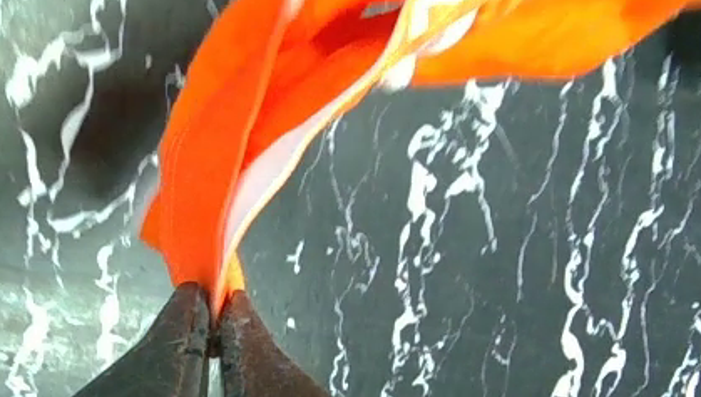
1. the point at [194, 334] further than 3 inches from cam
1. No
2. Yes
2
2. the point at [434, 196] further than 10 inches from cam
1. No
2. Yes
2
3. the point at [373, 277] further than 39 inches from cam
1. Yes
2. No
2
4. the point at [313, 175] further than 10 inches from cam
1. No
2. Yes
2
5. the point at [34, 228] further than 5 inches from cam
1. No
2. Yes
2
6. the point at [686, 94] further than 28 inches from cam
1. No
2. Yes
1
